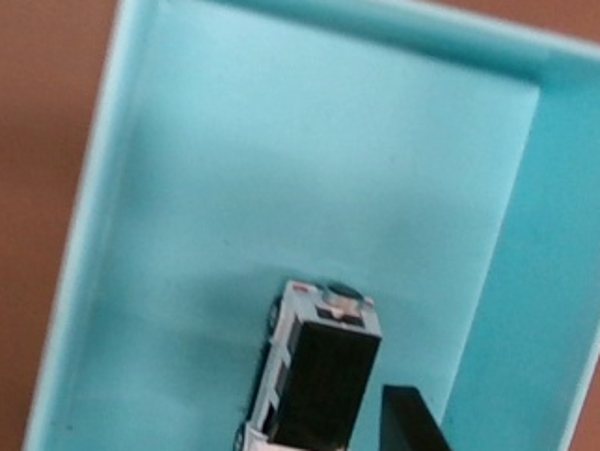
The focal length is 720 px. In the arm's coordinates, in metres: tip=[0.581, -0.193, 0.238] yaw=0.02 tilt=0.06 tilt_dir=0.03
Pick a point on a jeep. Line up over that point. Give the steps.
Jeep: at (312, 390)
Going straight down, the gripper lands at: (171, 199)
Error right in the image ≈ 0.069 m
Error up in the image ≈ -0.090 m
Image right, in the arm's axes = (cos(yaw), sin(yaw)) = (cos(0.02), sin(0.02)) = (1.000, 0.020)
Image up, in the arm's axes = (-sin(yaw), cos(yaw)) = (-0.020, 1.000)
Move = error right * image right + error up * image up = 0.069 * (1.000, 0.020) + (-0.090) * (-0.020, 1.000) = (0.071, -0.089) m
Goal = tip + move = (0.581, -0.193) + (0.071, -0.089) = (0.652, -0.282) m
Distance to move = sqrt(0.071^2 + (-0.089)^2) = 0.114 m
Lined up before the move (within 0.02 m)? 0.114 >= 0.02, so no
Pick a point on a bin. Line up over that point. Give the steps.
Bin: at (591, 196)
Going straight down, the gripper lands at: (171, 199)
Error right in the image ≈ 0.201 m
Error up in the image ≈ 0.009 m
Image right, in the arm's axes = (cos(yaw), sin(yaw)) = (cos(0.02), sin(0.02)) = (1.000, 0.020)
Image up, in the arm's axes = (-sin(yaw), cos(yaw)) = (-0.020, 1.000)
Move = error right * image right + error up * image up = 0.201 * (1.000, 0.020) + 0.009 * (-0.020, 1.000) = (0.201, 0.013) m
Goal = tip + move = (0.581, -0.193) + (0.201, 0.013) = (0.782, -0.180) m
Distance to move = sqrt(0.201^2 + 0.013^2) = 0.201 m
Lined up before the move (within 0.02 m)? 0.201 >= 0.02, so no
